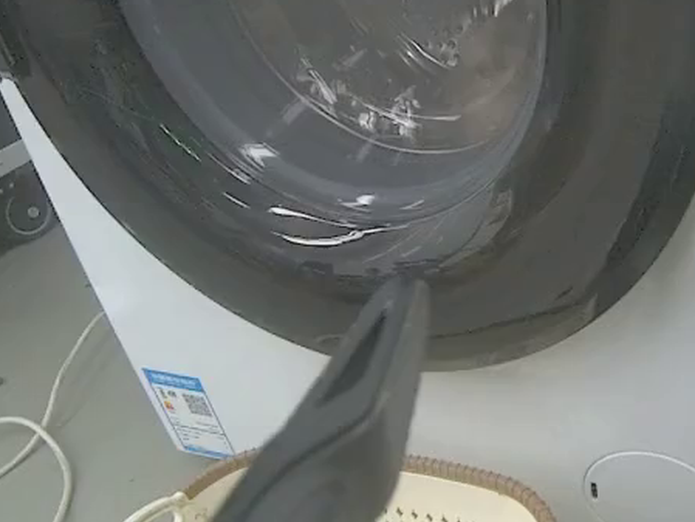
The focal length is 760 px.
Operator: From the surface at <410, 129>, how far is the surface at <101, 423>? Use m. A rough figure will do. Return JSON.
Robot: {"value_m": 0.60}
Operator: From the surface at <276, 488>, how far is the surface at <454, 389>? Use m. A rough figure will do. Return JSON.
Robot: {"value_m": 0.51}
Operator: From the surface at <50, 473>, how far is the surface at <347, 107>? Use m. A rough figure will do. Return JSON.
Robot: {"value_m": 0.58}
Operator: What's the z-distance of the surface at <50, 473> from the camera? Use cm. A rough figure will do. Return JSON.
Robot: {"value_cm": 91}
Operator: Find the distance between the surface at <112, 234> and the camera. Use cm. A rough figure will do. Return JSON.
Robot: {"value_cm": 70}
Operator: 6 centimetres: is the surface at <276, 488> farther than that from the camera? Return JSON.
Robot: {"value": true}
